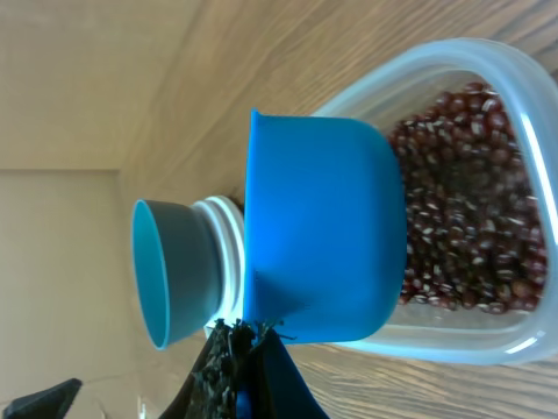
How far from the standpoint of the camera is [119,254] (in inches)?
43.94

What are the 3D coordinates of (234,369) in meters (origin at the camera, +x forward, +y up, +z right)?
(0.069, -0.029, -0.008)

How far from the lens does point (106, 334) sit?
3.475ft

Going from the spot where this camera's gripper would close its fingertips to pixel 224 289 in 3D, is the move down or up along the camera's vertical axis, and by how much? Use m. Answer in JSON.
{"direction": "down", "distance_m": 0.049}

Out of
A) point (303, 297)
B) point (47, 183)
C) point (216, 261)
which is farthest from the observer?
point (47, 183)

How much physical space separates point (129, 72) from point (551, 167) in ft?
2.12

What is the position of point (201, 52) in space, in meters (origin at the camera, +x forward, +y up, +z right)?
(0.500, 0.211, -0.105)

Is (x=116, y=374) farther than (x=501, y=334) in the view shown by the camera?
Yes

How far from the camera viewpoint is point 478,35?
0.19 metres

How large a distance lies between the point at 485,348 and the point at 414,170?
0.08 meters

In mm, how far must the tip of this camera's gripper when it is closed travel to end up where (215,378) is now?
31

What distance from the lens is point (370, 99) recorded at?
167 millimetres

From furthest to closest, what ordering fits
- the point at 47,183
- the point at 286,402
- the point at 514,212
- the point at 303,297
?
the point at 47,183 > the point at 514,212 > the point at 303,297 > the point at 286,402

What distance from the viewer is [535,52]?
173mm

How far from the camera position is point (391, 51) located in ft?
0.79

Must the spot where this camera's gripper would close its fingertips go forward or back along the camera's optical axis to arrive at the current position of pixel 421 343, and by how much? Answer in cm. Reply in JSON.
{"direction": "forward", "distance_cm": 5.9}

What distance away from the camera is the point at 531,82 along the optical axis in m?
0.11

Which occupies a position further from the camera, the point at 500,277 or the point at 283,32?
the point at 283,32

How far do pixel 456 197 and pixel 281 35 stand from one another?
0.796 feet

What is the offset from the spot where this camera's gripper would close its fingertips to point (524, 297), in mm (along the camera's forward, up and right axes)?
(46, 3, 95)

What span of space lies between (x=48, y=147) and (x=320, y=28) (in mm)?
826

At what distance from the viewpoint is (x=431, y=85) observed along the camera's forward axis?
6.02 inches

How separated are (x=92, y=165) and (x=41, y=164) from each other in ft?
0.43

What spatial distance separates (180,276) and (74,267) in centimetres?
84.6

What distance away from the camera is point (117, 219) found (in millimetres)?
1125

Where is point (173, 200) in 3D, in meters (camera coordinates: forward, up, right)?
(0.653, 0.015, -0.186)

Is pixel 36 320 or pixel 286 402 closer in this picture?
pixel 286 402
